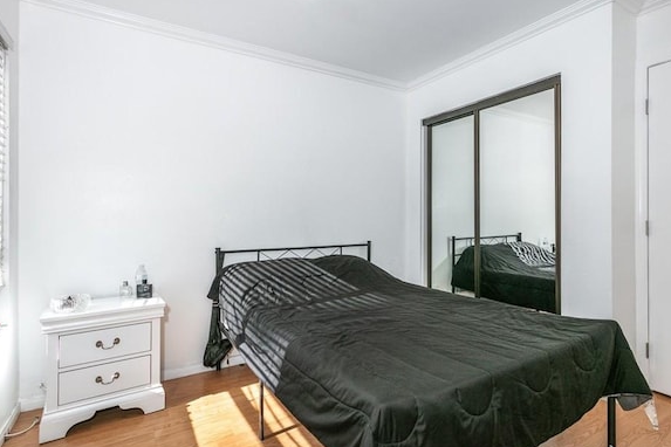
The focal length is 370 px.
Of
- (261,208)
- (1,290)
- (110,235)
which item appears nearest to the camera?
(1,290)

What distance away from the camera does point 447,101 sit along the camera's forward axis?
359 cm

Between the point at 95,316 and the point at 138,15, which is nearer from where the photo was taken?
the point at 95,316

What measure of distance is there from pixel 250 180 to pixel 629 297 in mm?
2951

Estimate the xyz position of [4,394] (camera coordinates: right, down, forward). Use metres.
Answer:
(-1.82, 0.94, 2.11)

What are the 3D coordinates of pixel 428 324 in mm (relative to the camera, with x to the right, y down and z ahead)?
(489, 534, 1934)

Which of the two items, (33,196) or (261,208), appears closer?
(33,196)

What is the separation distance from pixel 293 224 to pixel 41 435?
2111mm

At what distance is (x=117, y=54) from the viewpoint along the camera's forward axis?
269 centimetres

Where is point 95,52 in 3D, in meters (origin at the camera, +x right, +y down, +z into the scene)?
(-1.65, -1.18, 2.62)

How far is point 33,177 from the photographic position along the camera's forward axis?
244cm

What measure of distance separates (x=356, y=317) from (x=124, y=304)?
1.47m

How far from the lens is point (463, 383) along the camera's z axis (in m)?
1.24

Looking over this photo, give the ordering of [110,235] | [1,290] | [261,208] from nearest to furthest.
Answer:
[1,290]
[110,235]
[261,208]

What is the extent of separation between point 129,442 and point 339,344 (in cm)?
137

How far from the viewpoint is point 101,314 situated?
2.21 m

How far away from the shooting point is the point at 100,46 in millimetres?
2637

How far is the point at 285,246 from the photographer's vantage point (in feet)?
10.9

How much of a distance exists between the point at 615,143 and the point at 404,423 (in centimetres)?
234

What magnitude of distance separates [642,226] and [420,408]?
7.81ft

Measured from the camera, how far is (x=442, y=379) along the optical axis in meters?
1.27

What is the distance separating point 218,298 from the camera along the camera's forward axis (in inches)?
114

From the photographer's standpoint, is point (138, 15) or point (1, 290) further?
point (138, 15)
